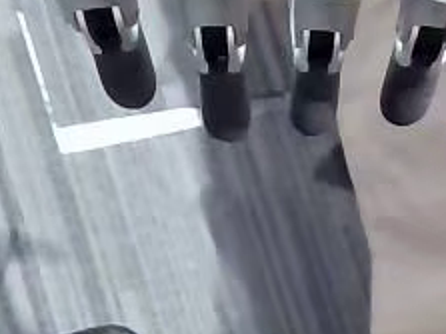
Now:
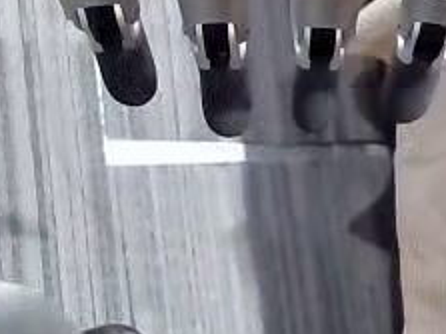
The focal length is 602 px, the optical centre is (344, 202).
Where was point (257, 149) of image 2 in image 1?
hidden
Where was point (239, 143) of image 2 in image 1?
[192, 111]
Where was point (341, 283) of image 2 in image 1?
[317, 232]
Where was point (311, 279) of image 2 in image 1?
[286, 232]
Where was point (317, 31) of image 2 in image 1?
on the gripper
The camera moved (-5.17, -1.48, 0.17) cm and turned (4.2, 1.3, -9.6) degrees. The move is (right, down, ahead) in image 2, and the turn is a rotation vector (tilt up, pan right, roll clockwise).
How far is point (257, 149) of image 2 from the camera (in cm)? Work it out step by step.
In image 1: hidden, so can't triangulate
Depth ~ 67.0 cm
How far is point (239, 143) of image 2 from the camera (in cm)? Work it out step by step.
In image 1: (192, 111)
Lens distortion: small
Corrected for the turn = (192, 111) rotated by (-4.2, -1.3, 9.6) degrees = (193, 130)
Parallax in x = 193 - 239 = -46 px
Pixels from centre = 193 - 344 = -151 px
Depth = (focal length * move right - pixels from centre * move ahead) / parallax = (602 * (-5.17) - (-151) * 0.17) / (-46) = (-3112.34 - (-25.67)) / (-46) = -3086.67 / (-46) = 67.1 cm
